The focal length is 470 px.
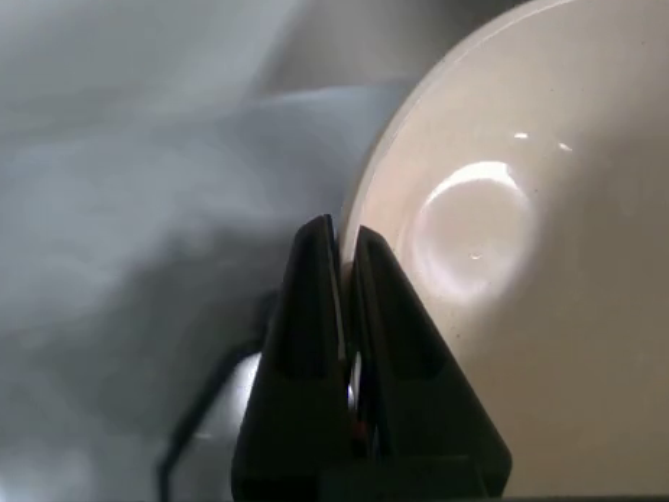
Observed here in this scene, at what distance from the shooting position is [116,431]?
0.69 m

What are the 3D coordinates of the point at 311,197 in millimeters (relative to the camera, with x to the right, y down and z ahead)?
(-39, -88, 769)

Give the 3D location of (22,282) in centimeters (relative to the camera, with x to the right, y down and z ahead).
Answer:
(-43.9, 4.4, 62.6)

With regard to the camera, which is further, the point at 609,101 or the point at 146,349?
the point at 146,349

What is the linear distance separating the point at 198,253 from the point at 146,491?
38.5cm

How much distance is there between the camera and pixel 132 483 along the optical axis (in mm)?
701

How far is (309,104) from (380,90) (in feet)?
0.43

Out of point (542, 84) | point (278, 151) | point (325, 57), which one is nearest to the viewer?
point (542, 84)

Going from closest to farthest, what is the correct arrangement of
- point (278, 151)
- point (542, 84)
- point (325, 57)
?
point (542, 84) → point (325, 57) → point (278, 151)

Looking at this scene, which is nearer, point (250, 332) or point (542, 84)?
point (542, 84)

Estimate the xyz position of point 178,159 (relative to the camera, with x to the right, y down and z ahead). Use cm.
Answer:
(-23.5, -13.8, 69.2)

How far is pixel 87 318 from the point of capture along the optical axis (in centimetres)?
66.0

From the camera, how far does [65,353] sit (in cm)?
65.3

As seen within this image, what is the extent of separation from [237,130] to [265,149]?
51 mm

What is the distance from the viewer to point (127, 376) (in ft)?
2.26

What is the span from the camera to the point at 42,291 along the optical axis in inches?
25.06

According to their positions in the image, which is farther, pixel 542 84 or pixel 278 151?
pixel 278 151

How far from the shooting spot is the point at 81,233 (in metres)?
0.65

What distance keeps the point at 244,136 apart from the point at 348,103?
0.18 m

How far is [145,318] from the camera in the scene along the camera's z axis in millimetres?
690

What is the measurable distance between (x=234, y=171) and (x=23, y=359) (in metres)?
0.41

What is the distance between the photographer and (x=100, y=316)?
66.6 centimetres

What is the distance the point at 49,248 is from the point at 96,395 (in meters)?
0.23
